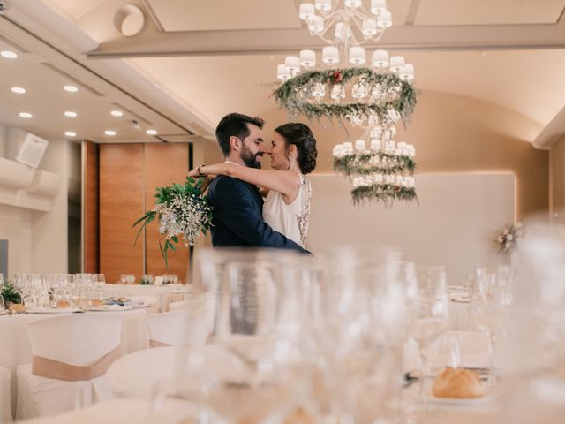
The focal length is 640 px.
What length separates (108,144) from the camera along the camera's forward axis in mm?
12484

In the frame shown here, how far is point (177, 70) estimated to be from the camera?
9305 mm

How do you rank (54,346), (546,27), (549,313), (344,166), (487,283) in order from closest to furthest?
(549,313) → (487,283) → (54,346) → (546,27) → (344,166)

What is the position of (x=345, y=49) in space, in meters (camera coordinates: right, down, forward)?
(0.52, -1.34, 5.25)

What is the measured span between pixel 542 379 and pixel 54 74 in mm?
8181

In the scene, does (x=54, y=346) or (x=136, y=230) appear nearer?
(x=54, y=346)

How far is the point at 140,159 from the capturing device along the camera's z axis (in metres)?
12.4

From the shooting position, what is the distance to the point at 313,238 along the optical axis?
12.5 m

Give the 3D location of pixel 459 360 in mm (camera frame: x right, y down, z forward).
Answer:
(436, 366, 1569)

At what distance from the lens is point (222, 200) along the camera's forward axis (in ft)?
8.95

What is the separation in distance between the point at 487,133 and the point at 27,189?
27.3 ft

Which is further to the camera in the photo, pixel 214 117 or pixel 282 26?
pixel 214 117

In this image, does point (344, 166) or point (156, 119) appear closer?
point (344, 166)

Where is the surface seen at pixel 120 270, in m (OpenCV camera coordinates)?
(-3.13, 1.13, 12.30)

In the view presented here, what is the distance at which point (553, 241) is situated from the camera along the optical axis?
1.63 meters

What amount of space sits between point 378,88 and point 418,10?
2577mm

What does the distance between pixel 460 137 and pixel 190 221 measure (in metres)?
10.2

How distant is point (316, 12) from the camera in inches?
323

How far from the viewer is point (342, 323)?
0.81 m

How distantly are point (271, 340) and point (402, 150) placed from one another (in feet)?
26.3

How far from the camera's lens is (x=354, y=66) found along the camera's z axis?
5.04 m

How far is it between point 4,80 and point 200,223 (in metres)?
6.60

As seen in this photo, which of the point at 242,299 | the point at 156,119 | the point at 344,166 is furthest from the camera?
the point at 156,119
